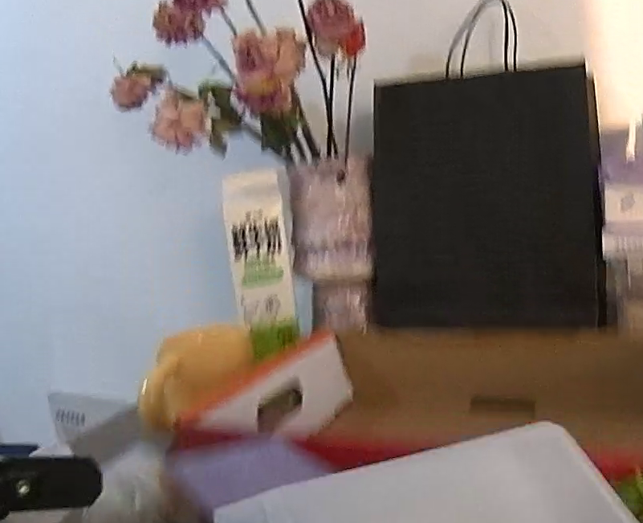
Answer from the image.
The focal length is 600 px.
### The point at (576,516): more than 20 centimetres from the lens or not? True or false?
false

